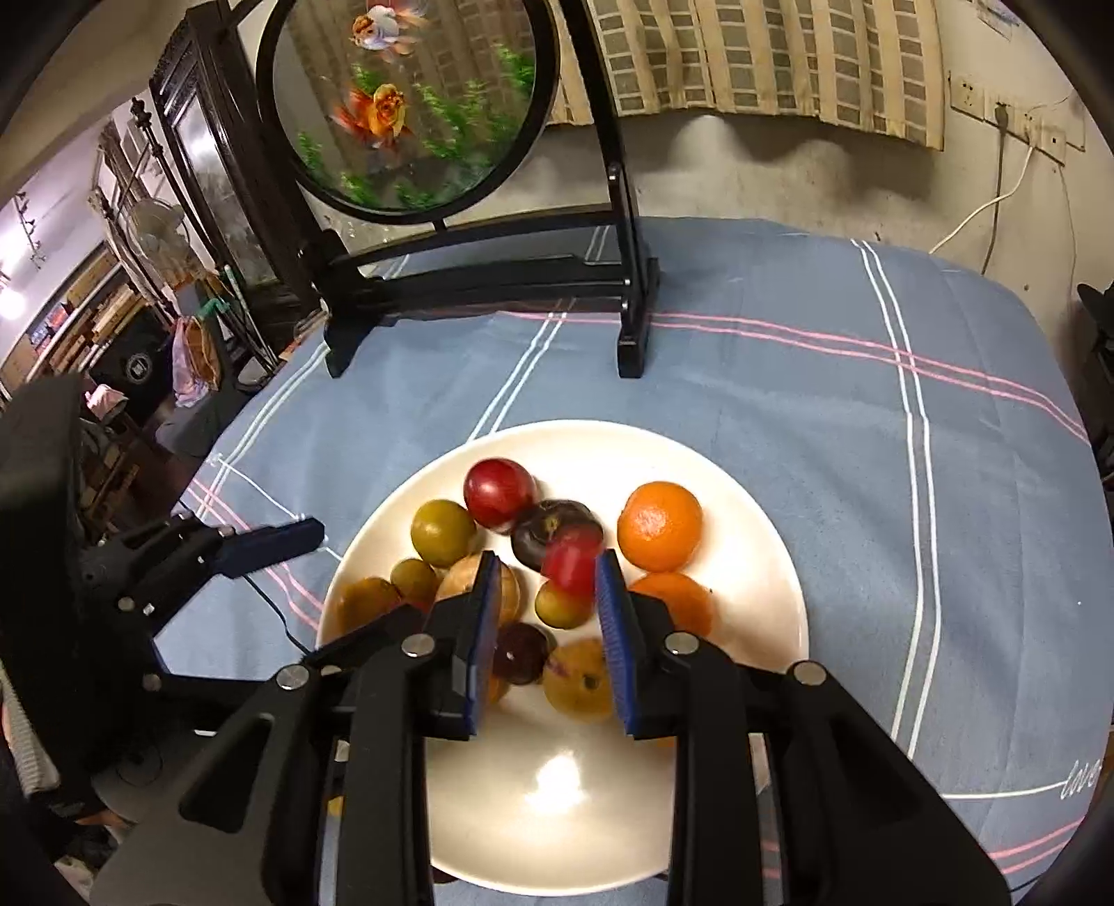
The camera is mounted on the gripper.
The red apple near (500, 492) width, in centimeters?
3.8 cm
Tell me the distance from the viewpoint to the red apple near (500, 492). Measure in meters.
0.229 m
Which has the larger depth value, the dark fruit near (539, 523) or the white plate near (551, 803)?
the dark fruit
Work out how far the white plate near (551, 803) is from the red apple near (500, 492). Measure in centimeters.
16.6 cm
